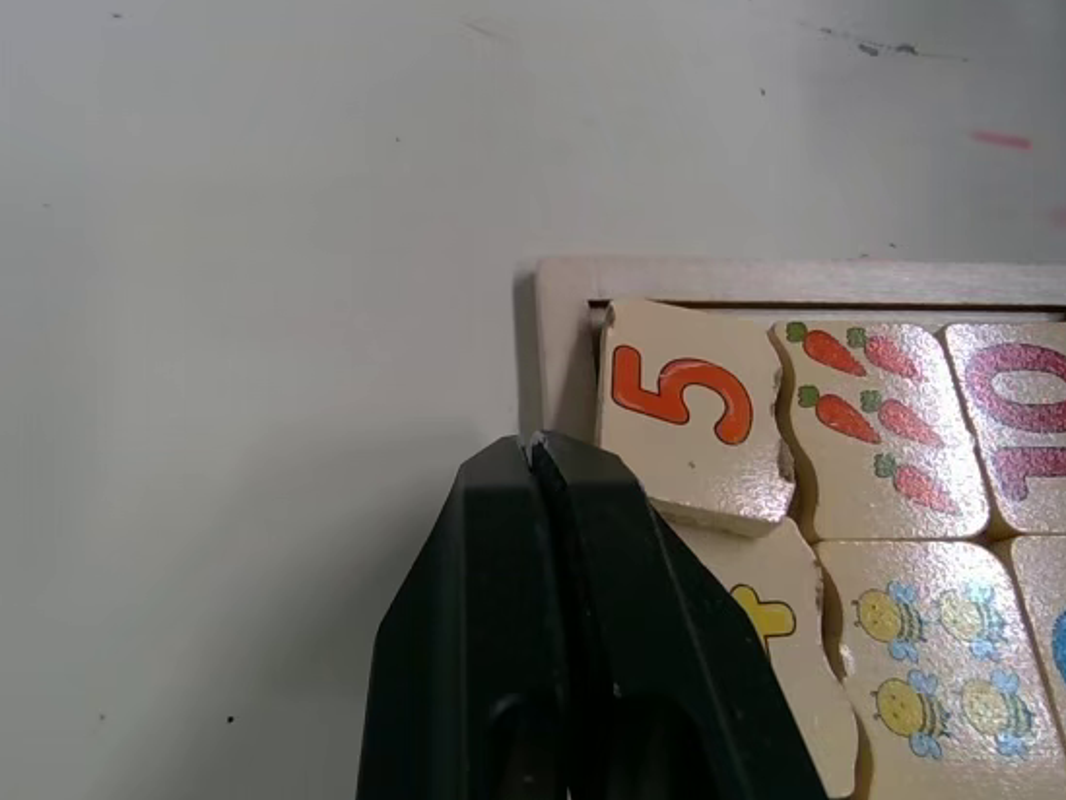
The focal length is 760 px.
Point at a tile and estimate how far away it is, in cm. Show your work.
Position in the image: (688, 377)
Endpoints: (598, 411), (774, 420)
Size in pixels = √((774 - 598)² + (420 - 411)²) = 176 px
Physical size ≈ 2.8 cm
Depth = focal length × physical size / size in pixels = 760 × 2.8 / 176 = 12.1 cm
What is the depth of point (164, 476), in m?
0.111
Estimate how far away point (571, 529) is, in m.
0.074
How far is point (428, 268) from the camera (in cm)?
12.8
